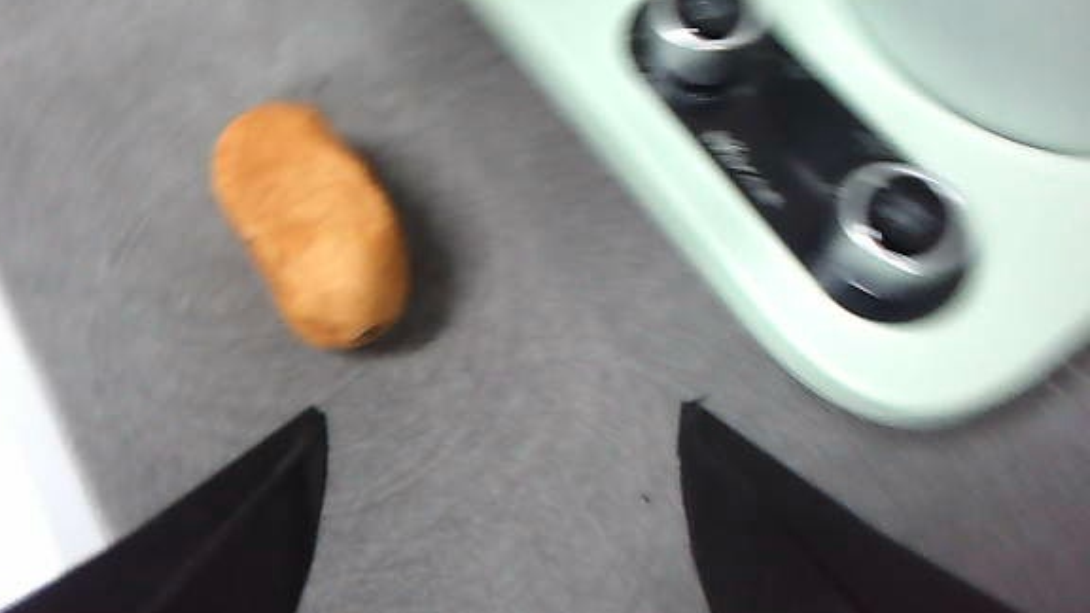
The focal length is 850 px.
For someone behind the camera facing the same way, is the potato on their right-hand side? no
With y growing downward, would a filter keeping objects whose y is greater than the y of the knob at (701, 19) keep the potato? yes
If the photo were read like a map with north at the top, which of the potato or the knob would be further south? the potato
If the robot kept only the right half of the image, would the potato still be visible? no
